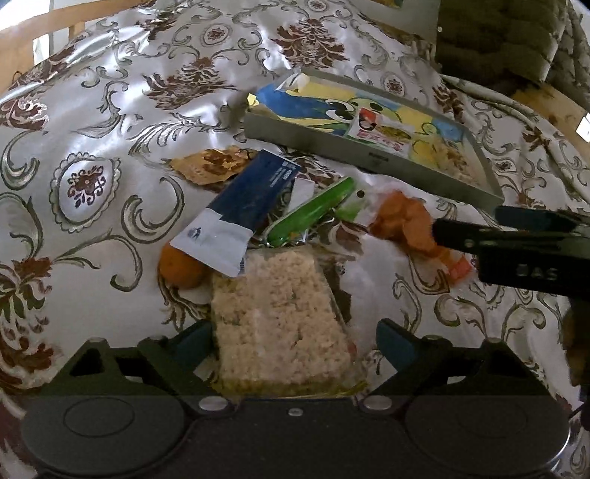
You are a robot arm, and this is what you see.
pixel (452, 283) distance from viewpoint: 225 millimetres.
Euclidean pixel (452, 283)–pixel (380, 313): 86 millimetres.
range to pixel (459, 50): 583 millimetres.
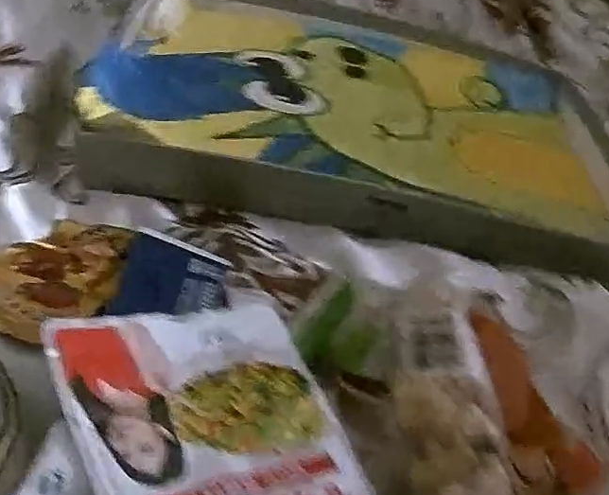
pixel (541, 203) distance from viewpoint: 459 millimetres.
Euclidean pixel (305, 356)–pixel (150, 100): 225 millimetres.
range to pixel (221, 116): 448 millimetres.
